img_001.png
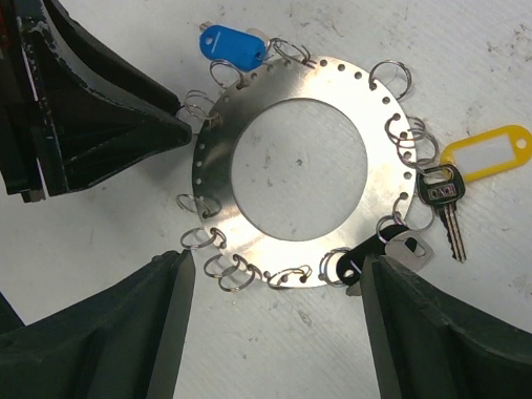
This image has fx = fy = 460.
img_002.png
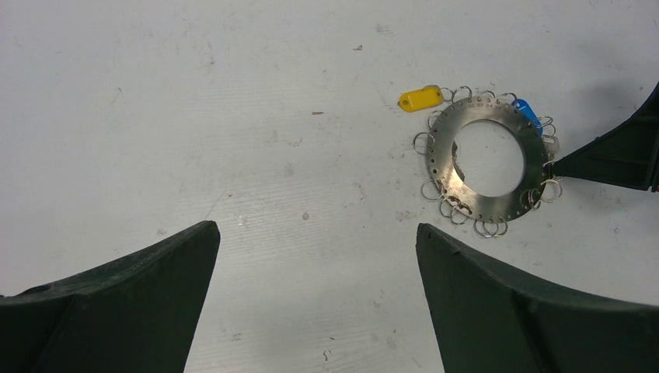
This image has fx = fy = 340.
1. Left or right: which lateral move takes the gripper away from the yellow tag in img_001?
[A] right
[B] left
B
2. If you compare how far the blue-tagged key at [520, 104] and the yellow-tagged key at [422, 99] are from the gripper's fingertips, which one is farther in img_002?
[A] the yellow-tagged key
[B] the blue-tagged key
B
